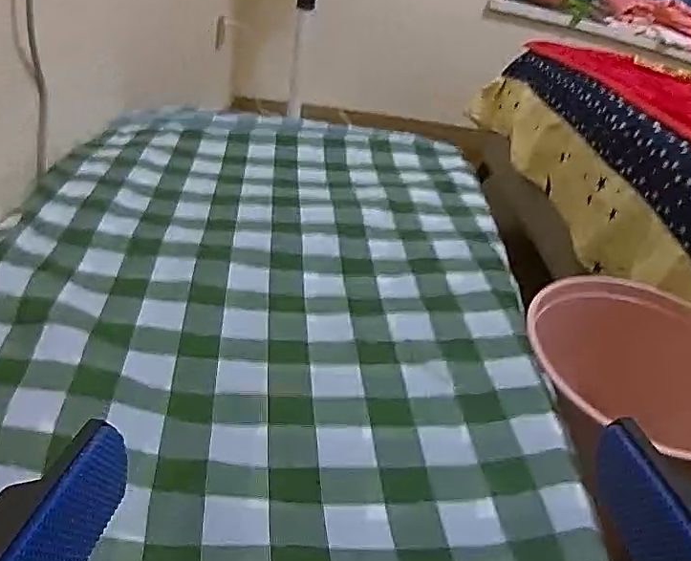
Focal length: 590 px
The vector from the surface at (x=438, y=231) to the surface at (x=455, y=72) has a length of 52 inches.
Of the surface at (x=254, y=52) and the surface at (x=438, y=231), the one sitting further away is the surface at (x=254, y=52).
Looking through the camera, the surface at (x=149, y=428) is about 12 inches away.
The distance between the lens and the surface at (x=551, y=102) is 40 inches.
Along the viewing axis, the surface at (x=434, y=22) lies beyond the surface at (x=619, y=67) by 26 inches.
